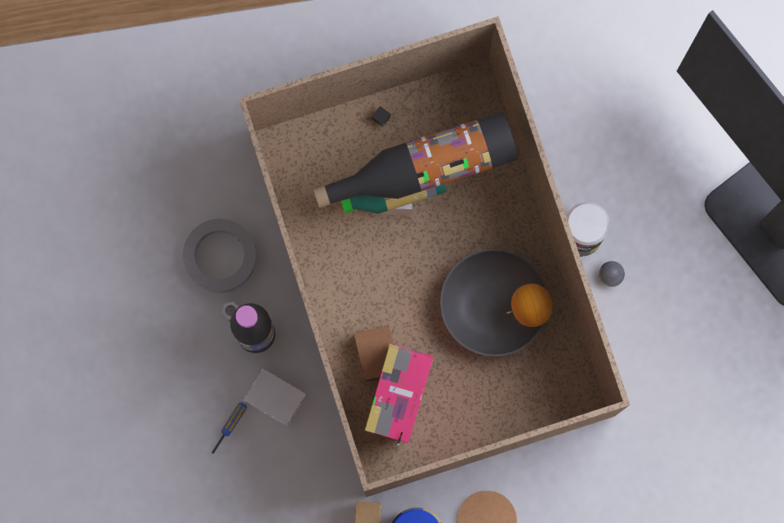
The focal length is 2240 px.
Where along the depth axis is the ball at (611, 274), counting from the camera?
11.2ft
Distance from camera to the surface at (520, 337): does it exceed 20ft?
nope
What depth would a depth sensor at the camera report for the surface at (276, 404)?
11.2ft
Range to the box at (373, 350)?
11.2ft
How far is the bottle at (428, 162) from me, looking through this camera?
10.7ft
